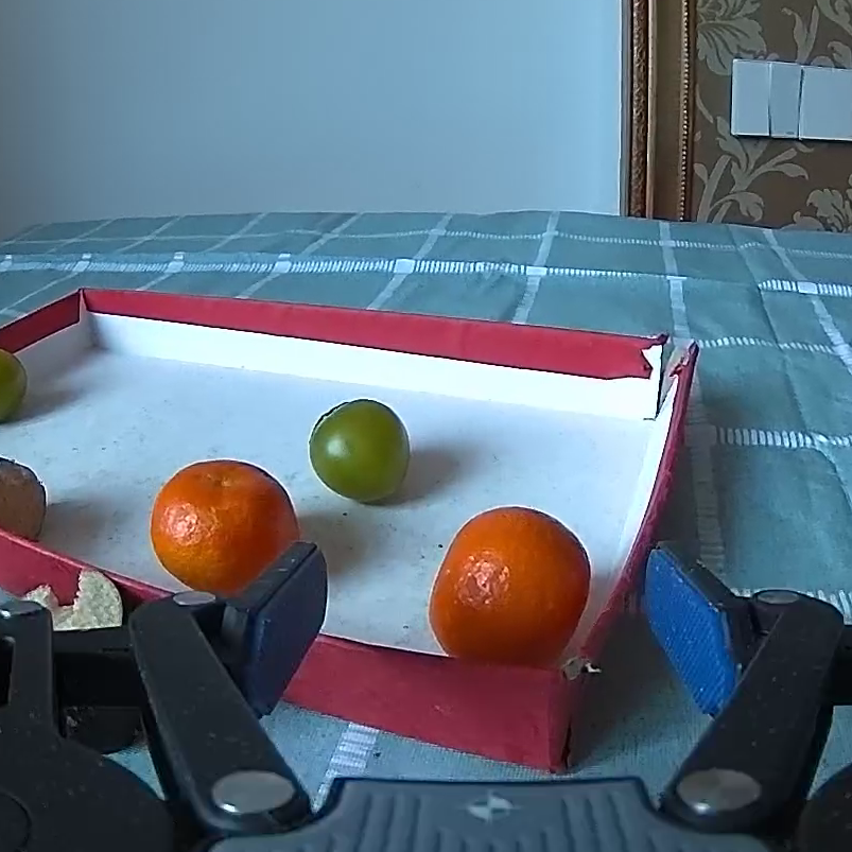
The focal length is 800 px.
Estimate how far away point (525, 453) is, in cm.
30.2
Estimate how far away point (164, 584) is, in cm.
22.7
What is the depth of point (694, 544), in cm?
24.9
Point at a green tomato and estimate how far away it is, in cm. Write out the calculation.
Location: (357, 449)
Opposite edges: (312, 433), (407, 464)
Apparent size = sqrt((407 - 312)^2 + (464 - 433)^2) = 100 px
Actual size: about 3.5 cm
Distance = focal length * actual size / apparent size = 800 * 3.5 / 100 = 28.0 cm
